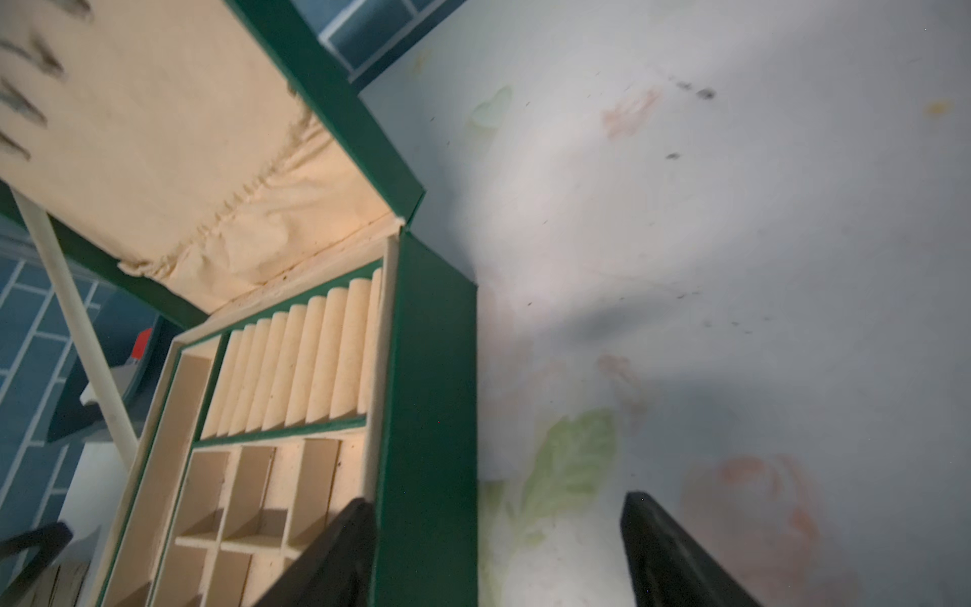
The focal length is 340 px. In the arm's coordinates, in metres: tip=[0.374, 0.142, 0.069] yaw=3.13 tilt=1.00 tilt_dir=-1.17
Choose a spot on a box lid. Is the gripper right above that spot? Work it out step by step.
Box lid: pixel (190, 133)
Spot straight below the gripper: (563, 500)
Gap right in the picture: about -0.129 m
Gap up in the picture: about 0.148 m
Picture right, in the arm's axes = (cos(yaw), sin(yaw)) = (cos(3.13), sin(3.13)) = (-1.000, 0.012)
Picture up, in the arm's axes = (-sin(yaw), cos(yaw)) = (-0.012, -1.000)
Move = gap right * picture right + gap up * picture up = -0.129 * (-1.000, 0.012) + 0.148 * (-0.012, -1.000) = (0.127, -0.150) m
Goal = tip + move = (0.374, 0.142) + (0.127, -0.150) = (0.501, -0.008) m
Distance to move = sqrt(0.127^2 + (-0.150)^2) = 0.197 m
Lined up (within 0.02 m)? 0.197 >= 0.02, so no
